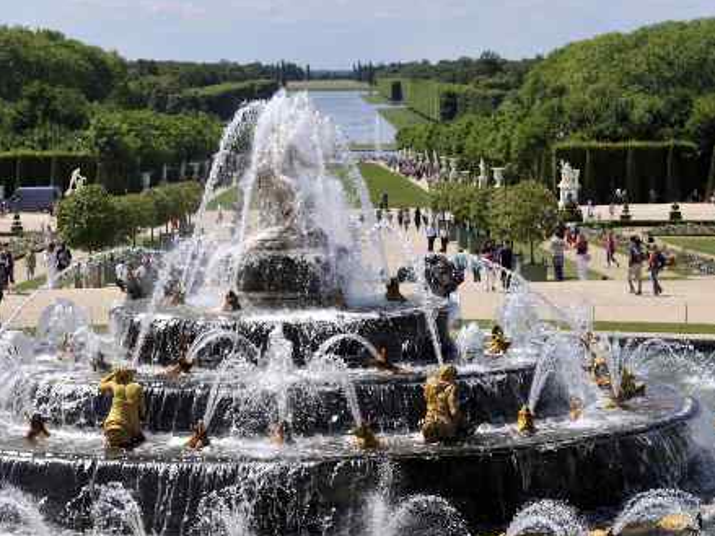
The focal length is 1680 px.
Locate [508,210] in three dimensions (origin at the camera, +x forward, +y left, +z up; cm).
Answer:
(4751, -426, 161)

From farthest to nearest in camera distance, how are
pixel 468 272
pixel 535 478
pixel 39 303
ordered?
pixel 468 272, pixel 39 303, pixel 535 478

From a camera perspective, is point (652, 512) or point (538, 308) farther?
point (538, 308)

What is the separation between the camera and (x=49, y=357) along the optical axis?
81.1ft

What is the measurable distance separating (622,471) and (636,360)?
32.6 feet

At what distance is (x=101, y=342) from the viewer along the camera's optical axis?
25.1m

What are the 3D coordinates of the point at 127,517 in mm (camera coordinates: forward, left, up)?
(17743, 2418, -2624)

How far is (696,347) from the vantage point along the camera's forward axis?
30.1 m

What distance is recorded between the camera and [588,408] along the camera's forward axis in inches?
857

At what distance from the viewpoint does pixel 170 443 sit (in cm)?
1932

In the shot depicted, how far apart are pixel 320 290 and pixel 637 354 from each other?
7.73 meters

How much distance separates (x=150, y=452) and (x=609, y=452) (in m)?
5.12

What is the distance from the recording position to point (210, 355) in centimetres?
2174

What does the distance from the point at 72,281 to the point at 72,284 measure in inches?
18.9

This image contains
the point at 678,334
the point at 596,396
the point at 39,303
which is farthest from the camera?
the point at 39,303

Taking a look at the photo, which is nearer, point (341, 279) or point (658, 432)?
point (658, 432)

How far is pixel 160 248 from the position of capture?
60.4m

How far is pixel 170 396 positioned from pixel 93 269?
1054 inches

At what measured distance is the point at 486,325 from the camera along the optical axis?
33.1 meters

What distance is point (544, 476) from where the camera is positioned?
18338mm

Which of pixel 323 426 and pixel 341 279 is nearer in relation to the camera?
pixel 323 426

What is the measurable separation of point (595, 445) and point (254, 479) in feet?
12.8

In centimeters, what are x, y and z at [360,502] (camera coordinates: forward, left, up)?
(1768, -3, -245)
